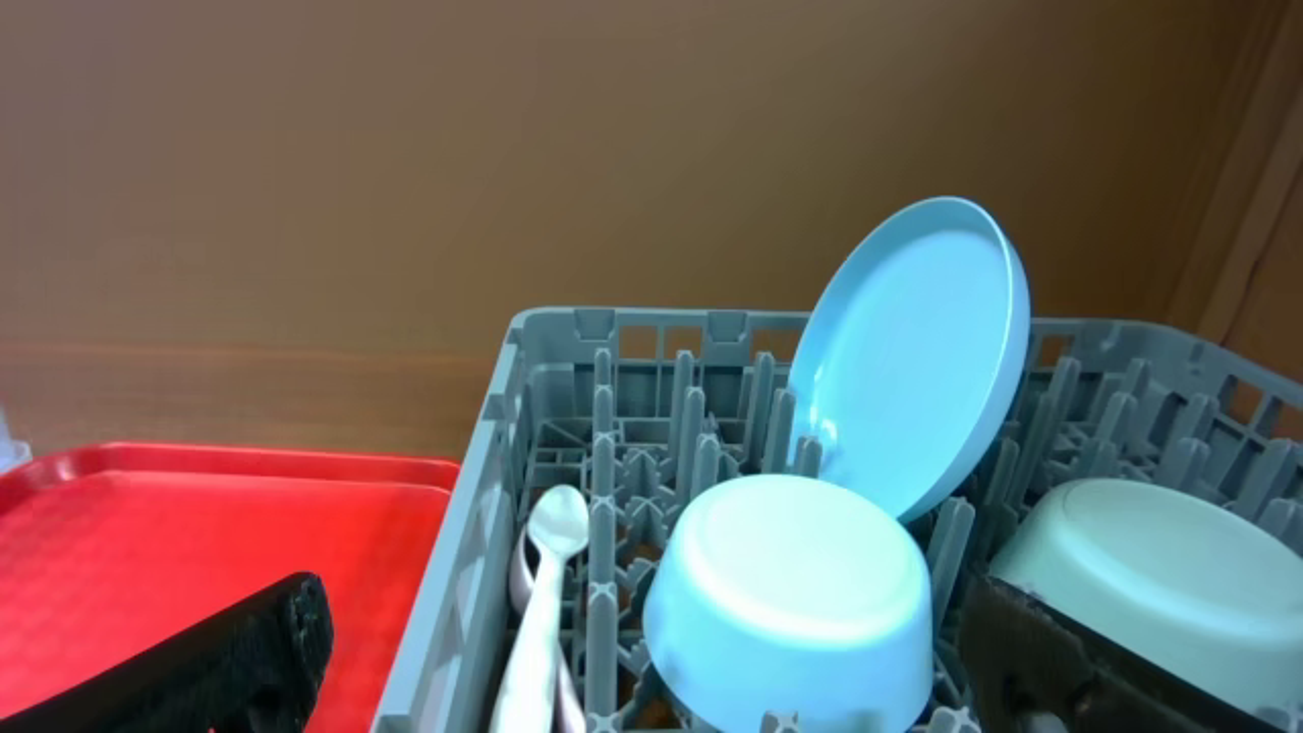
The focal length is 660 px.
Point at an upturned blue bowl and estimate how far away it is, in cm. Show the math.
Location: (792, 581)
Endpoints: (646, 603), (931, 603)
Span in pixels = 931 - 646 = 285 px
Real span ~ 10.8 cm
Distance = focal length * real span / span in pixels = 660 * 10.8 / 285 = 25.0 cm
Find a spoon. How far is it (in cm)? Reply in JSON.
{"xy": [544, 591], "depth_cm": 29.8}
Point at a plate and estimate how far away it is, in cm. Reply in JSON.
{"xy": [911, 349], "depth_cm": 36.9}
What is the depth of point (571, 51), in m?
0.528
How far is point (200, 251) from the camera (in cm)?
58.5
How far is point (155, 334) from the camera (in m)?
0.615
